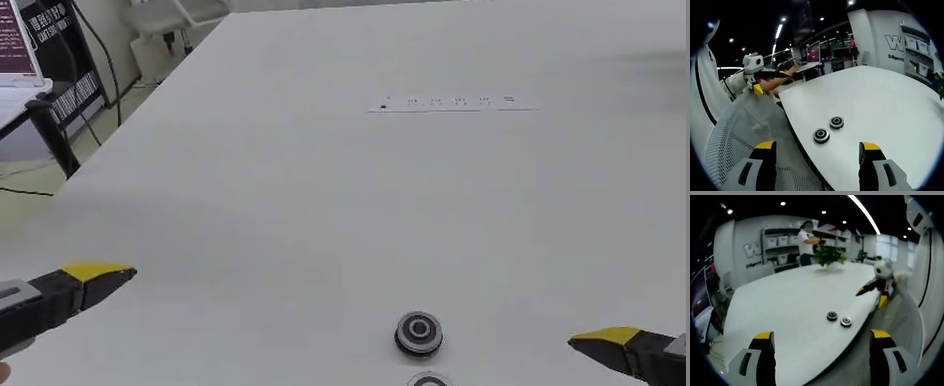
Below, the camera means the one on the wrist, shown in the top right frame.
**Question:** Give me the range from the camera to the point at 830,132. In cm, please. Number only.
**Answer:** 23.0

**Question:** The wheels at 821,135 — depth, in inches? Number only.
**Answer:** 8.1

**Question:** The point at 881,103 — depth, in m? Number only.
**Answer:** 0.285

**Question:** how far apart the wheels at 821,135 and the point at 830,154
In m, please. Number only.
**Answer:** 0.056

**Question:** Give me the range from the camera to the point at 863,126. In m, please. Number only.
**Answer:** 0.219

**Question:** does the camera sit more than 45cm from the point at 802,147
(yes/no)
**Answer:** no

